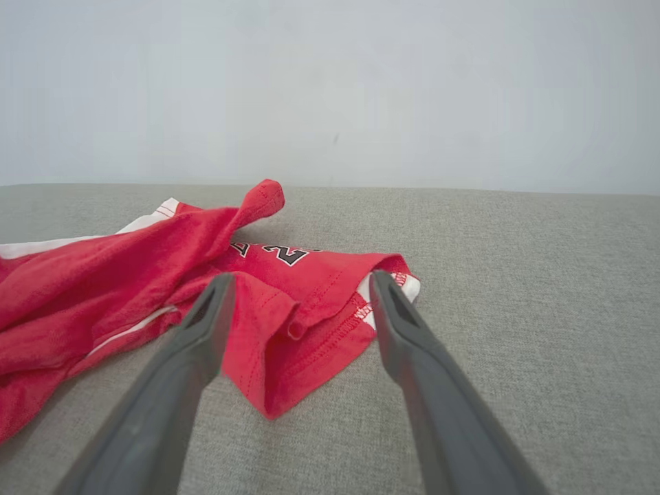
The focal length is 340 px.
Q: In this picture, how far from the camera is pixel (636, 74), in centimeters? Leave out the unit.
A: 38.1
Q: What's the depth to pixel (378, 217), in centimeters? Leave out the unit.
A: 29.2
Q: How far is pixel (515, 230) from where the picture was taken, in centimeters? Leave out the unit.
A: 26.1
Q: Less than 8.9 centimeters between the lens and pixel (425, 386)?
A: yes
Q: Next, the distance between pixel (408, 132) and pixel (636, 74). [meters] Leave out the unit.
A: 0.253
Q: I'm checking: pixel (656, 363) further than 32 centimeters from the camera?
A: no
